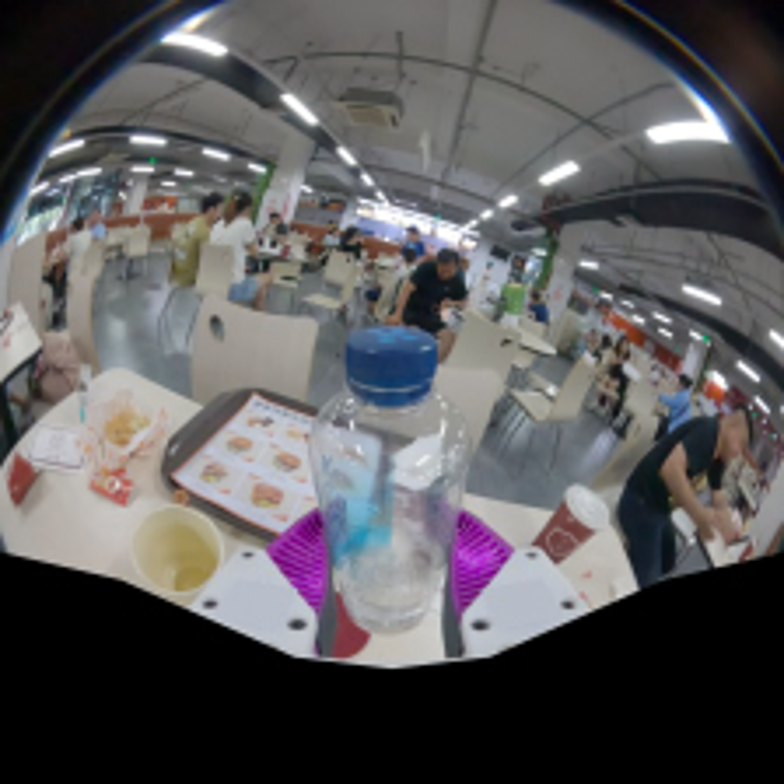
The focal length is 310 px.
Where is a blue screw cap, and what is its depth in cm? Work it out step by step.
Pixel: (393, 365)
Opposite edges: (348, 367), (435, 367)
Size in the image = 435 − 348 = 87 px
Actual size ≈ 2.5 cm
Depth = focal length × actual size ÷ size in the image = 310 × 2.5 ÷ 87 = 8.9 cm
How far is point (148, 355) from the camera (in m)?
1.93
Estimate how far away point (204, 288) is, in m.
1.86
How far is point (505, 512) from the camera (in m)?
0.48
